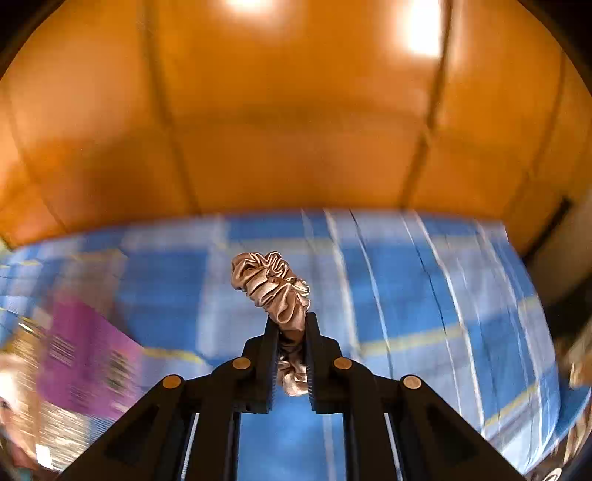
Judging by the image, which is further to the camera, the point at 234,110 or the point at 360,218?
the point at 360,218

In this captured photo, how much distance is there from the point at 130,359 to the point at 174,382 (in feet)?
0.687

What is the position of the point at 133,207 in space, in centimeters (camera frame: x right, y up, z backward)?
(-30.2, 9.9, -35.4)

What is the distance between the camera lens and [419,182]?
1.181ft

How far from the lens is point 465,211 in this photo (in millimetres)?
412

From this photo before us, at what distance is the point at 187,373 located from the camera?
0.222 meters

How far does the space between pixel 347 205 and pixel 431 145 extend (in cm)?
19.6

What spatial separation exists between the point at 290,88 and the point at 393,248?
0.284m

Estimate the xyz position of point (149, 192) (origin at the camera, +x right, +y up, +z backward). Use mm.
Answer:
(-249, 117, -336)

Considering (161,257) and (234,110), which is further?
(161,257)

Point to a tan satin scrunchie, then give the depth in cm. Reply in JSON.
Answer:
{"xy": [272, 287], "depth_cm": 11.2}

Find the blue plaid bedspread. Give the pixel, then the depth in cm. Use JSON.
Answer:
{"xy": [407, 296], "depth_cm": 28.9}

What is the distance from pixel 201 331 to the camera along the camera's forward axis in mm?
256

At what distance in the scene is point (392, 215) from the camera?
1.277 feet

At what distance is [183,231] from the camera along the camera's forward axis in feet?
1.163

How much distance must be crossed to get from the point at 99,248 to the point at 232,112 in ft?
1.156

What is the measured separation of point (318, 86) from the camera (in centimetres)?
23.3

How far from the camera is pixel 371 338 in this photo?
0.256m

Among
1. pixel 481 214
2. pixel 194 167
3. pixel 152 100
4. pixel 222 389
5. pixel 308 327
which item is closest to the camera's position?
pixel 222 389

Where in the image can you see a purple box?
(89,355)
